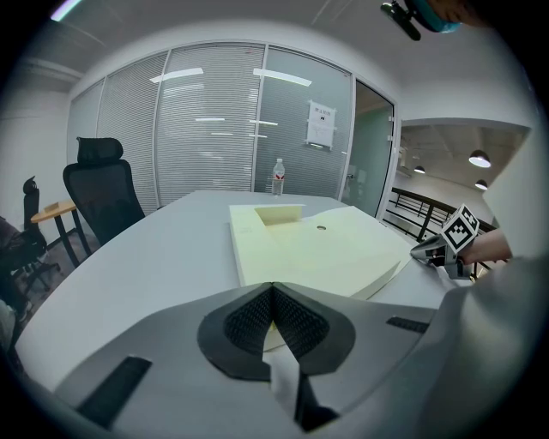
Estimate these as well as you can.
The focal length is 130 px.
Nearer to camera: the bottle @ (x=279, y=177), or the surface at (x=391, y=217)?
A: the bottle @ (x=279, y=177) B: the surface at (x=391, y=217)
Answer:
A
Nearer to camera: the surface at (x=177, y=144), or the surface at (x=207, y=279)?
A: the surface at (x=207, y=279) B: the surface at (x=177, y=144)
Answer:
A
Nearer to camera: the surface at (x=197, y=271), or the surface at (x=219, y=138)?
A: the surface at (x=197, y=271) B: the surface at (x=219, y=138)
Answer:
A
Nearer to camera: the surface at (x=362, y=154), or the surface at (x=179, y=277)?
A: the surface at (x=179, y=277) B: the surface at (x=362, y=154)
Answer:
A
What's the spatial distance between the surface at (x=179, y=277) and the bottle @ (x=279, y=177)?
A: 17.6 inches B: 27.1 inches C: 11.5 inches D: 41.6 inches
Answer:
B
